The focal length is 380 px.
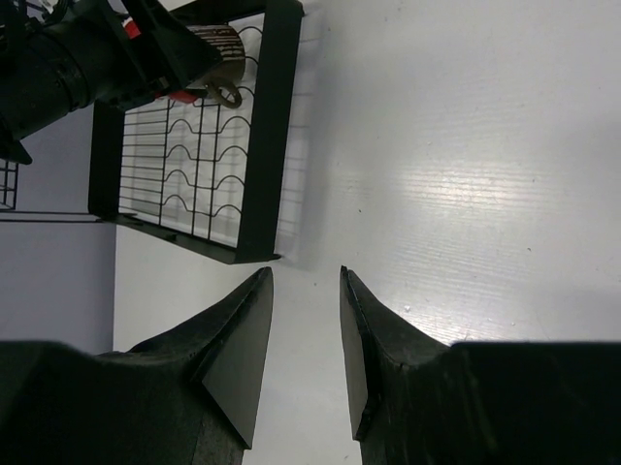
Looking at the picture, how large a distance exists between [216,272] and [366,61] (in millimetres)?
327

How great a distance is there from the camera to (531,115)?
277mm

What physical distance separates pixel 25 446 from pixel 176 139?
1.861 ft

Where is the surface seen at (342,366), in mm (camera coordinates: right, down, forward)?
(25, 139, 388)

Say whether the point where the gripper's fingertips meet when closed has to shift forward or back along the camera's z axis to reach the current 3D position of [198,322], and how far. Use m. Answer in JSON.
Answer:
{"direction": "back", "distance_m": 0.057}

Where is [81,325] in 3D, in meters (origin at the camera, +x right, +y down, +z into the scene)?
(-0.457, 0.184, 0.727)

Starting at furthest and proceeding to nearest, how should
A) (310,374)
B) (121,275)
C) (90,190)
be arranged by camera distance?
1. (121,275)
2. (90,190)
3. (310,374)

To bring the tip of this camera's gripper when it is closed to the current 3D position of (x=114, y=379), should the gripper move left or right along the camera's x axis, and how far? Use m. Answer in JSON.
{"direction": "left", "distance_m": 0.019}

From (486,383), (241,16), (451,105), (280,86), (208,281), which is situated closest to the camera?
(486,383)

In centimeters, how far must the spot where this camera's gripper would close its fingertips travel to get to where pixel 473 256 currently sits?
20.2

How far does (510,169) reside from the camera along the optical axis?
0.937ft

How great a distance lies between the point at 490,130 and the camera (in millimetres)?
295

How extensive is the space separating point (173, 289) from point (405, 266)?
0.40 meters

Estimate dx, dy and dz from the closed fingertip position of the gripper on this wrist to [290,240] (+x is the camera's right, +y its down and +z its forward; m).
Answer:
(-0.026, -0.007, 0.282)

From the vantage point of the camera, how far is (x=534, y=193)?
27.6 cm

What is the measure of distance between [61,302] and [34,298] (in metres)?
0.04

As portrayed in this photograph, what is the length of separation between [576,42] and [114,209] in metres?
0.67

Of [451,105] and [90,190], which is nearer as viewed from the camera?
[451,105]

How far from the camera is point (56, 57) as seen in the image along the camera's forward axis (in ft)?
0.88

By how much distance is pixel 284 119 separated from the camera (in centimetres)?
39.6

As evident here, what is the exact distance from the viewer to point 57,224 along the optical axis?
68.0 centimetres

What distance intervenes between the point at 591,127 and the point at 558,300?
121mm

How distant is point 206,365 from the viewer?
0.07 meters

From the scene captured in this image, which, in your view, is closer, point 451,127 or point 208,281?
point 451,127

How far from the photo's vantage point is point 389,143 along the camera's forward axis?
0.35 m

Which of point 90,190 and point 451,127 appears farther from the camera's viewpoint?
point 90,190

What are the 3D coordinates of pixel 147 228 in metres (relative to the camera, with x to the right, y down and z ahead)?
(-0.243, -0.003, 0.543)
